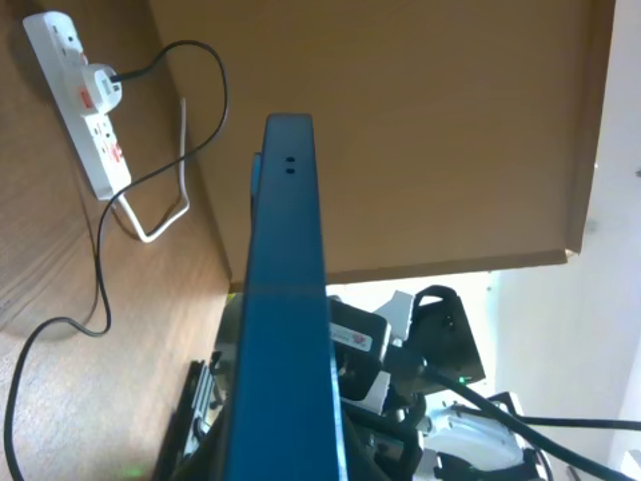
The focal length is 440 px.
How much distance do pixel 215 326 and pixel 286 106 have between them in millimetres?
462

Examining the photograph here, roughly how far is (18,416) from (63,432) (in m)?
0.060

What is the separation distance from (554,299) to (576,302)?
15.5 cm

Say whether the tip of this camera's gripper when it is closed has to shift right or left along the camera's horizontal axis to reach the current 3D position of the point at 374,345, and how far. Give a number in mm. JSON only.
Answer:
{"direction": "right", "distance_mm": 31}

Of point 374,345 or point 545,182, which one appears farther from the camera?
point 545,182

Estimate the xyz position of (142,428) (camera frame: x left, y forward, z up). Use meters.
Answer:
(0.226, 0.533, -0.238)

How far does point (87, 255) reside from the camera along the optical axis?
18.57 inches

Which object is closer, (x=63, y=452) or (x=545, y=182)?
(x=63, y=452)

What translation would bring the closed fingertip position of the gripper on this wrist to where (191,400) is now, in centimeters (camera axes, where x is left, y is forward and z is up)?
(20.0, 58.5, -22.2)

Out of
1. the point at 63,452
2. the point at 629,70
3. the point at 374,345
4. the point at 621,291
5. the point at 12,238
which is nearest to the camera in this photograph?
the point at 374,345

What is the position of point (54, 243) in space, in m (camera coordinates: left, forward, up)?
(0.268, 0.418, -0.003)

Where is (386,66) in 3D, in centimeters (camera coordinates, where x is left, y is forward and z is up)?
(-12.1, 81.1, 32.3)

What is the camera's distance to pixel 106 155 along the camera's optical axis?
496mm

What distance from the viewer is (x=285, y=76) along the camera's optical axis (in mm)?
825

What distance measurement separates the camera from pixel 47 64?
43.5cm

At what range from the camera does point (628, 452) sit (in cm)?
361.6

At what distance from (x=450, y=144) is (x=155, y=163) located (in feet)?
1.863

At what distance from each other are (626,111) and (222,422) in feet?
10.440

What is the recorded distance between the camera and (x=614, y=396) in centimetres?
369.3

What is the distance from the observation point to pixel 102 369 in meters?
0.468

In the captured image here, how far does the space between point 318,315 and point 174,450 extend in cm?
63.4

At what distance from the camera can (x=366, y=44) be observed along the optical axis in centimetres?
79.3

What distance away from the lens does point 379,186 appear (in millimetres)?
936

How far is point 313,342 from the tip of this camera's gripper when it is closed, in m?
0.021

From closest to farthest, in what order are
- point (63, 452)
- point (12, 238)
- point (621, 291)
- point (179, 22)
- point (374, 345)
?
point (374, 345), point (12, 238), point (63, 452), point (179, 22), point (621, 291)

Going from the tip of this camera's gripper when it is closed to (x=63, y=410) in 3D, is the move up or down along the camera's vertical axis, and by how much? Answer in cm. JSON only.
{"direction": "down", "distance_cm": 13.0}

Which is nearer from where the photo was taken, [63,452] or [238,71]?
[63,452]
